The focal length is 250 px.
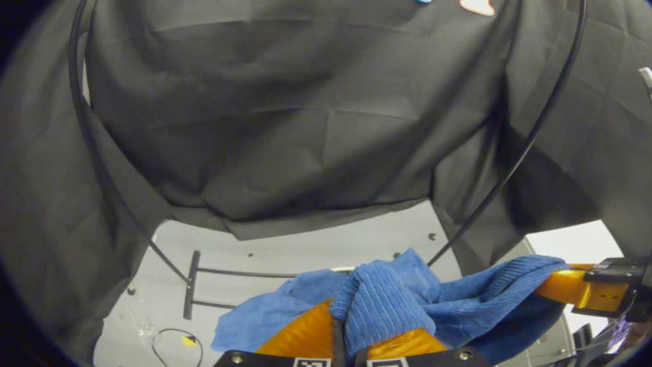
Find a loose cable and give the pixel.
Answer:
[172,358]

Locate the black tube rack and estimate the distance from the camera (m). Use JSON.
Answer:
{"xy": [542, 114], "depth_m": 0.339}

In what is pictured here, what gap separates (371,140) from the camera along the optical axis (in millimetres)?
944

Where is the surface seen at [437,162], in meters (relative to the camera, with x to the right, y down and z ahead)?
(0.532, -0.110, 1.087)

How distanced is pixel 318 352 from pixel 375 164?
0.986 metres

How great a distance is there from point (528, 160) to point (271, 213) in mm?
1220

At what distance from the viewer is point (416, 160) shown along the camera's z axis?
1.053 metres

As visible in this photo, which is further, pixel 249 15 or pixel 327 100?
pixel 327 100

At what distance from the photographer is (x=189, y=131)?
0.799 meters

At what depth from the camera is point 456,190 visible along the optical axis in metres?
1.152

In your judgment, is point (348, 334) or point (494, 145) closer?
point (348, 334)

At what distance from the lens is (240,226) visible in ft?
3.715

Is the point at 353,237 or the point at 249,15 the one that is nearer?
the point at 249,15

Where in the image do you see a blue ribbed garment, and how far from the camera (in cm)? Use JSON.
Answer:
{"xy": [388, 300], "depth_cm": 9.9}

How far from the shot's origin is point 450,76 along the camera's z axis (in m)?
0.822

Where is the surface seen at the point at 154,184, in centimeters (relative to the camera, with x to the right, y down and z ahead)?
(-79.8, 1.4, 94.4)

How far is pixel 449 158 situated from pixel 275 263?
1.008m

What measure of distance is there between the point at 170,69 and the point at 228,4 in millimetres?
308

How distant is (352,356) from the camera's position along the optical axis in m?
0.078

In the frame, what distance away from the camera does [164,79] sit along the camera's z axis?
63.6 cm
